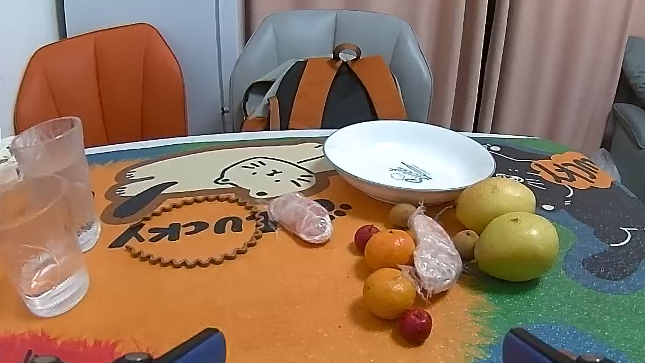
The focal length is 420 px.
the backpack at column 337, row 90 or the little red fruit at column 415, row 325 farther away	The backpack
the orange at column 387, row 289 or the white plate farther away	The white plate
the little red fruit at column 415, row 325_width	2.5 cm
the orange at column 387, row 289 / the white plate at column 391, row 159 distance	28.4 cm
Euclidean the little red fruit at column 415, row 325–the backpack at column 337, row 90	70.4 cm
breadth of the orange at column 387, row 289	3.8 cm
